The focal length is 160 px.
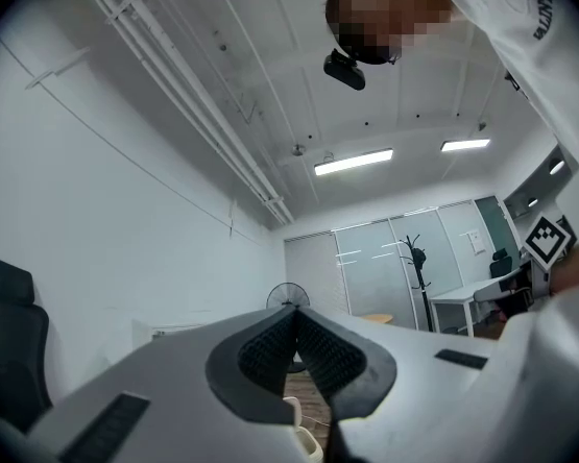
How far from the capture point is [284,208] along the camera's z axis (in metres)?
2.793

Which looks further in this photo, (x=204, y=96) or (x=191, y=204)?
(x=191, y=204)

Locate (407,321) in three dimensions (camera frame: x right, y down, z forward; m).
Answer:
(1.935, 1.500, 2.020)

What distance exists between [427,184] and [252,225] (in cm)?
371.6

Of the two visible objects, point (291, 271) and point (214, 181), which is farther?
point (291, 271)

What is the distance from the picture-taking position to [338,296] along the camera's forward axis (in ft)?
8.380

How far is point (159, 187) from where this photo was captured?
1151 mm

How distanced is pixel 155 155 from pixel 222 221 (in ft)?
3.560

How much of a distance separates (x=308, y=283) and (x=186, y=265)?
2083mm

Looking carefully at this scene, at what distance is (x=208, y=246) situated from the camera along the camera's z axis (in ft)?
5.351

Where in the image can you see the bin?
(306, 438)

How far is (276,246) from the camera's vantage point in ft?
10.595

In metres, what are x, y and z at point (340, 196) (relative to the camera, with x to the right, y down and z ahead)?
(1.082, -0.742, 3.197)

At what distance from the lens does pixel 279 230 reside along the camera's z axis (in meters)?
3.359

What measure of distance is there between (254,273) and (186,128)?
223.8 centimetres

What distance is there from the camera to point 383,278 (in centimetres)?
241.2

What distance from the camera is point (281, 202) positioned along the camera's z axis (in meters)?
2.657

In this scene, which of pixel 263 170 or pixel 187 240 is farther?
pixel 263 170
